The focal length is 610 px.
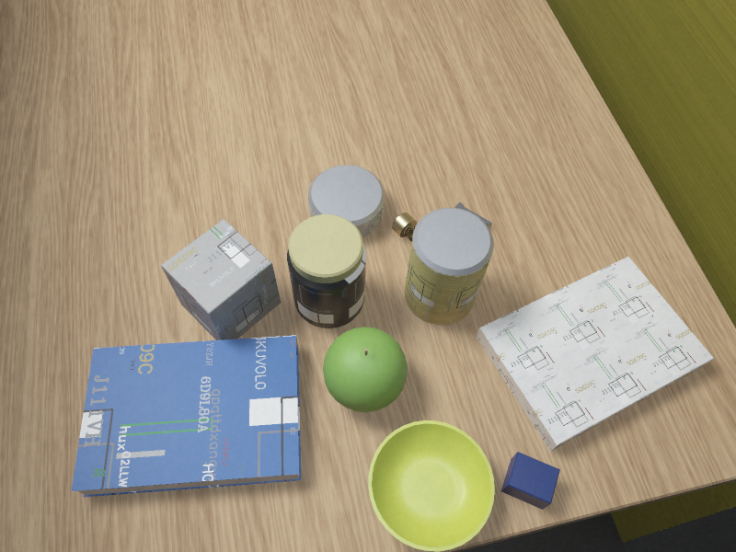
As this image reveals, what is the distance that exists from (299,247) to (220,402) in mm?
159

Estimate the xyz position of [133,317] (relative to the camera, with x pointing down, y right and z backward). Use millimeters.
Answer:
(43, -241, -630)

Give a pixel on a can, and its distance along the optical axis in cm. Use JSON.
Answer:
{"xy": [447, 265], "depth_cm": 54.1}

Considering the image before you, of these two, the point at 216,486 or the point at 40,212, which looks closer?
the point at 216,486

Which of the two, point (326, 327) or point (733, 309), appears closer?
point (326, 327)

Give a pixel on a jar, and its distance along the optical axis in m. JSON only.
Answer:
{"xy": [327, 270], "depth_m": 0.538}

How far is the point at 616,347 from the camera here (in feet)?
1.969

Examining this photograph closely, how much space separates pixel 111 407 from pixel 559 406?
0.410 metres

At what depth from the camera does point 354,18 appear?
2.854ft

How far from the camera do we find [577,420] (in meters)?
0.563

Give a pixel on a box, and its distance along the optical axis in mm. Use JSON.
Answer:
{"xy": [224, 281], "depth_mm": 560}

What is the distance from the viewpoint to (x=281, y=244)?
2.226 feet

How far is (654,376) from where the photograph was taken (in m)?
0.586

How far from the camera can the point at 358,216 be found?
656 millimetres

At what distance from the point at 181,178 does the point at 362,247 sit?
0.940ft

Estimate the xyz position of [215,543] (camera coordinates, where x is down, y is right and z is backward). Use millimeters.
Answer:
(229, -131, -526)

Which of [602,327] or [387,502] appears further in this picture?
[602,327]

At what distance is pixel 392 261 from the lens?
67.0 cm

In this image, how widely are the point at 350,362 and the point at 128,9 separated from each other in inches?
25.56

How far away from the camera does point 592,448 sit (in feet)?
1.881
